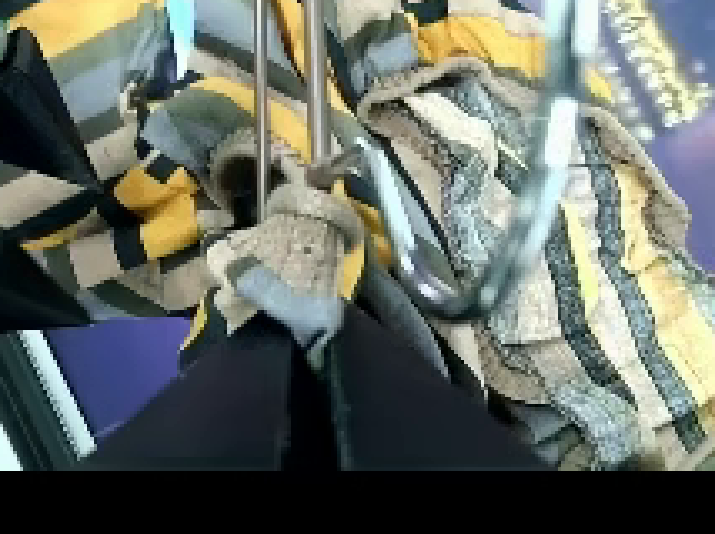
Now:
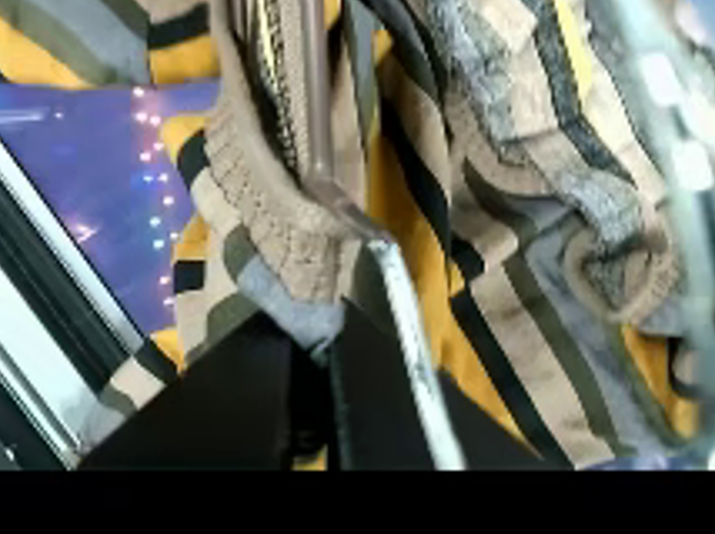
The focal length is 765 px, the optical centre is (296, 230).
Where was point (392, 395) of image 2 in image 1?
on the gripper
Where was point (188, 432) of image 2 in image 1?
on the gripper
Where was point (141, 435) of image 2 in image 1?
on the gripper
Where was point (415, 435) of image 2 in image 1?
on the gripper
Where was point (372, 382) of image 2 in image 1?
on the gripper
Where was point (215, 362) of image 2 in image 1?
on the gripper
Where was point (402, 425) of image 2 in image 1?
on the gripper
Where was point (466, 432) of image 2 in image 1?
on the gripper
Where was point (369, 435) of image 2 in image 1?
on the gripper
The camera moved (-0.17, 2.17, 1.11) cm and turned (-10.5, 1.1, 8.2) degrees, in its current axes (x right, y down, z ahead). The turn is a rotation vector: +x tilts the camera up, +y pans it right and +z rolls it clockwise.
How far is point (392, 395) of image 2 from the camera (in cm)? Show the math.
In image 1: it moves with the camera, so can't triangulate
Estimated depth: about 11.3 cm
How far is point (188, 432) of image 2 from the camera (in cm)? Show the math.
In image 1: it moves with the camera, so can't triangulate
Estimated depth: about 10.1 cm
